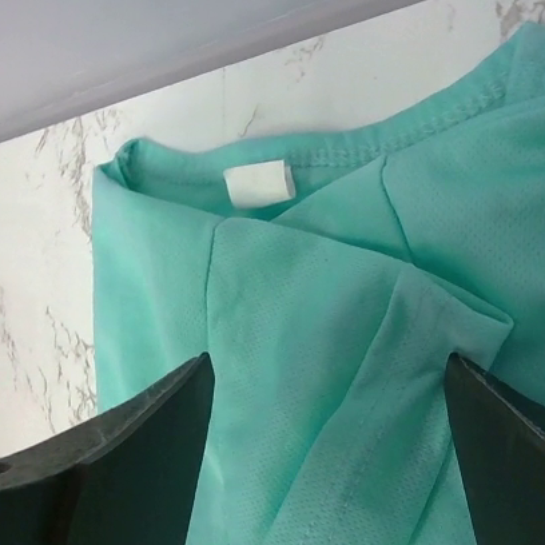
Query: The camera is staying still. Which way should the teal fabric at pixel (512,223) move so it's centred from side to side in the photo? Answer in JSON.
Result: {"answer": "left"}
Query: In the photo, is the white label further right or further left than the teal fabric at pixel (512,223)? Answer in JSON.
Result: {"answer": "left"}
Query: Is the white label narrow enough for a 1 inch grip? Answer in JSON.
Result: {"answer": true}
